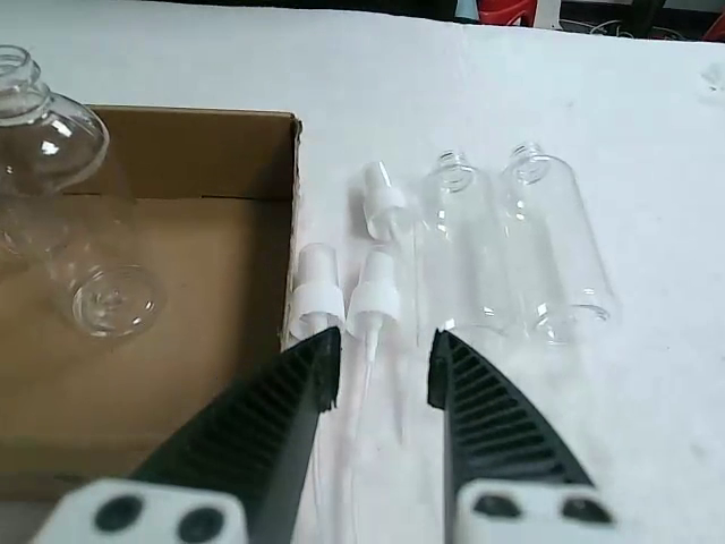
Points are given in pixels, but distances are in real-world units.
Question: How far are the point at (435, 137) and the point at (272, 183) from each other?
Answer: 5.2 inches

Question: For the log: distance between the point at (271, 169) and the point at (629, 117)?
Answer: 11.0 inches

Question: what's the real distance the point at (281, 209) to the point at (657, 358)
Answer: 8.6 inches

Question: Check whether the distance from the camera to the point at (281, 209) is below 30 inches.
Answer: yes

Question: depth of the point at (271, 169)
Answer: 11.4 inches

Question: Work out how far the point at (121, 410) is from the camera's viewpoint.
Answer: 8.8 inches

